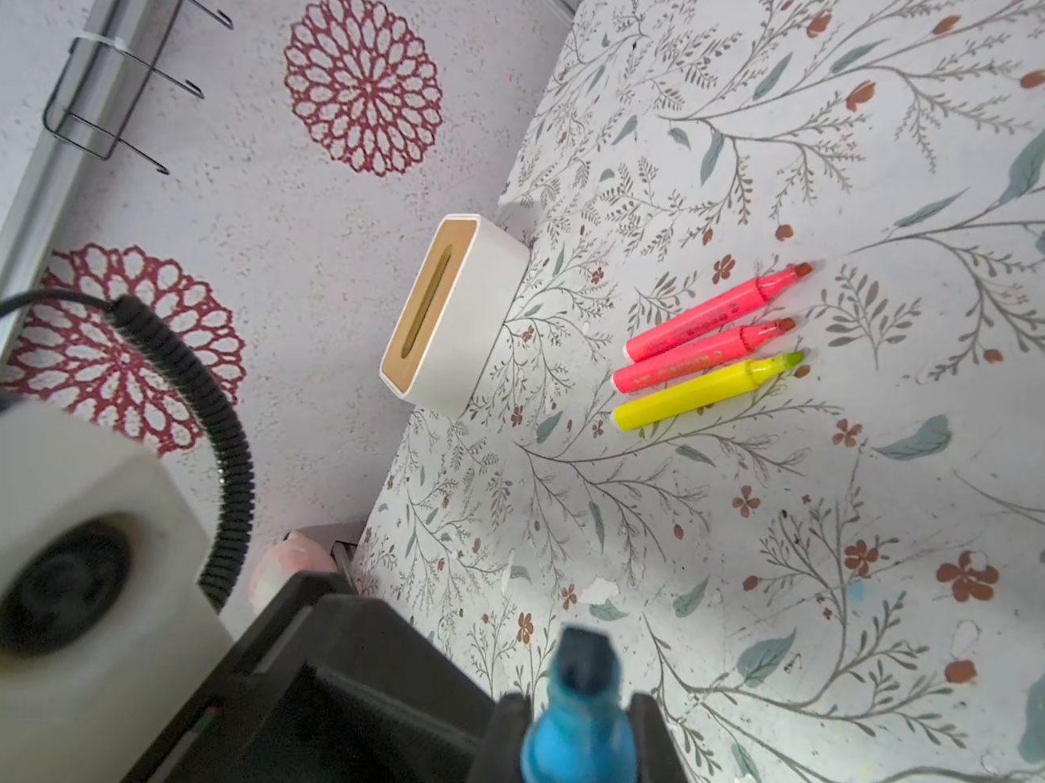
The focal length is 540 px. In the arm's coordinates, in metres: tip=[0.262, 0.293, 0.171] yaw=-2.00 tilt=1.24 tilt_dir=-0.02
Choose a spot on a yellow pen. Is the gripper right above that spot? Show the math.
Yellow pen: pixel (715, 387)
Spot straight below the gripper: (923, 754)
Error right in the image ≈ -0.043 m
Error up in the image ≈ 0.159 m
Image right, in the arm's axes = (cos(yaw), sin(yaw)) = (cos(-2.00), sin(-2.00)) = (-0.416, -0.909)
Image up, in the arm's axes = (-sin(yaw), cos(yaw)) = (0.909, -0.416)
Move = error right × image right + error up × image up = -0.043 × (-0.416, -0.909) + 0.159 × (0.909, -0.416) = (0.162, -0.027) m
New position = tip + move = (0.262, 0.293) + (0.162, -0.027) = (0.424, 0.266) m
Distance to move = √(0.162² + (-0.027)²) = 0.164 m
Lined up (within 0.02 m)? 0.164 ≥ 0.02, so no
